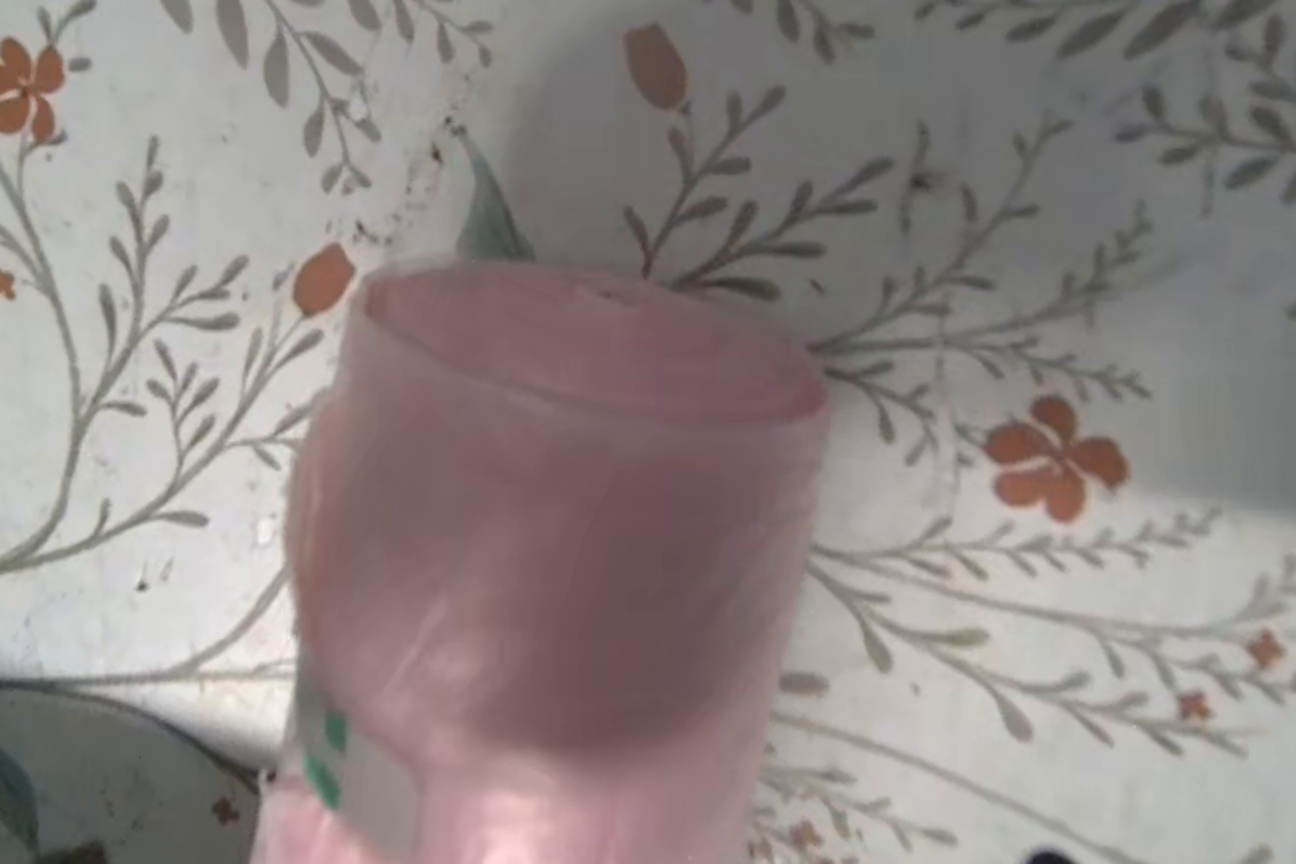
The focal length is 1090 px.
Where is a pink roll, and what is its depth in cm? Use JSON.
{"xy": [535, 690], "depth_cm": 9.4}
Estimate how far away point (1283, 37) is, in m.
0.115
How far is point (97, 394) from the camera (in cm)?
15.1
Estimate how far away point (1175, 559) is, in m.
0.126
